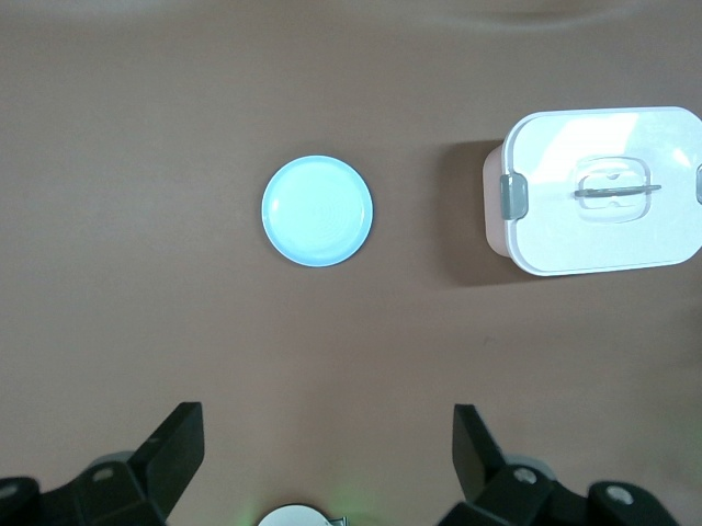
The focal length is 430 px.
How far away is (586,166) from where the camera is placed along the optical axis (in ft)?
2.030

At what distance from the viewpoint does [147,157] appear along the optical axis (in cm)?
69.4

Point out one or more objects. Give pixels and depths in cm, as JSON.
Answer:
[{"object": "blue plate", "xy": [317, 212], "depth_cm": 72.7}]

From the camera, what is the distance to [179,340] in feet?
2.372

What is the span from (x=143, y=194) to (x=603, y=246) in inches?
28.74

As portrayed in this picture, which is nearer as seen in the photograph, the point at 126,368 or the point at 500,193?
the point at 500,193

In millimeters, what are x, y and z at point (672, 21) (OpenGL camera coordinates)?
(587, 454, -780)

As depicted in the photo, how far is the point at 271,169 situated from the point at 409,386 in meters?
0.456

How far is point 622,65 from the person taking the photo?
77.5 cm

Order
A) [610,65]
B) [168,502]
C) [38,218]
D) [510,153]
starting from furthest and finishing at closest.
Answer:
[610,65]
[38,218]
[510,153]
[168,502]

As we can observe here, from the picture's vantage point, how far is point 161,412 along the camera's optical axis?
0.729m

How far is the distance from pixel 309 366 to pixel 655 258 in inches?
22.86

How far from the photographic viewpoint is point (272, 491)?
0.761m

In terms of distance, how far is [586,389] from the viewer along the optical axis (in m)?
0.817

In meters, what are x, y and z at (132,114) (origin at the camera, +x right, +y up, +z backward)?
(-0.362, 0.250, -0.687)

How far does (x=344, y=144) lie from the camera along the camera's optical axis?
2.391ft

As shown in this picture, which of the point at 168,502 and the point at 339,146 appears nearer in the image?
the point at 168,502

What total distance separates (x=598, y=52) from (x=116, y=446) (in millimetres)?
1106
